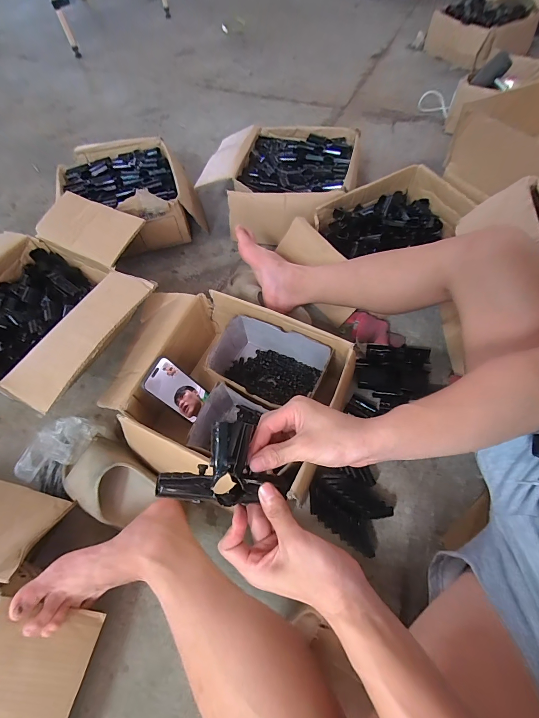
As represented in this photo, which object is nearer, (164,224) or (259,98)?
(164,224)

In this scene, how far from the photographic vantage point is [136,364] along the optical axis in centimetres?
59.1

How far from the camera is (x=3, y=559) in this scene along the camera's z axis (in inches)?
17.27

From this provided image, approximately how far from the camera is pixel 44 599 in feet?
1.395

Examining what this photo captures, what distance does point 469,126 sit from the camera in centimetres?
66.3

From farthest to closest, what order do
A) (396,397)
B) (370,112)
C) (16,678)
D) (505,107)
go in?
1. (370,112)
2. (505,107)
3. (396,397)
4. (16,678)

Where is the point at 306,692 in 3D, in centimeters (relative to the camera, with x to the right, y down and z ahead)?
(3.6, 32.2, 30.7)

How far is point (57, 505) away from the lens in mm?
533

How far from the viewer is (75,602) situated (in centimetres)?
44.8

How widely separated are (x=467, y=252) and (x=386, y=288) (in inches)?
5.13

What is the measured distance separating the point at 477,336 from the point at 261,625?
0.482m

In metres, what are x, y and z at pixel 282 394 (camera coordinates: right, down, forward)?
(0.026, 0.072, 0.646)

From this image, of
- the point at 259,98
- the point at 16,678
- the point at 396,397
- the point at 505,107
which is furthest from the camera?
the point at 259,98

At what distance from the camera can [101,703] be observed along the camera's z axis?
450mm

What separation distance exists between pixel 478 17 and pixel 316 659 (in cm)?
205.9

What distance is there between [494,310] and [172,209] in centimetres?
75.4

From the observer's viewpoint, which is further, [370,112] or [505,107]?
[370,112]

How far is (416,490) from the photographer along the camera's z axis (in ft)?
1.847

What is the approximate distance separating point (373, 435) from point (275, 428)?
0.329 ft

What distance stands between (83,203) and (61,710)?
924 millimetres

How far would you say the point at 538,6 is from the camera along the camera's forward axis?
1.211 m

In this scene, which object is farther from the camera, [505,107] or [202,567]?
[505,107]

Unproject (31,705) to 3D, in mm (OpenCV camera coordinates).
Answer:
(-288, 420, 386)
